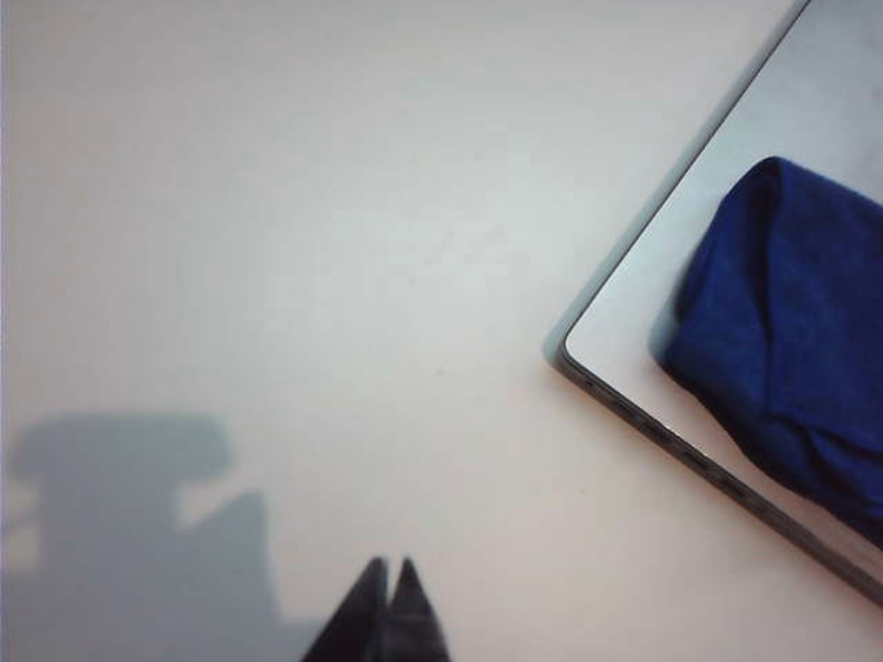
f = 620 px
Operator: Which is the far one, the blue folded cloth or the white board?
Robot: the white board
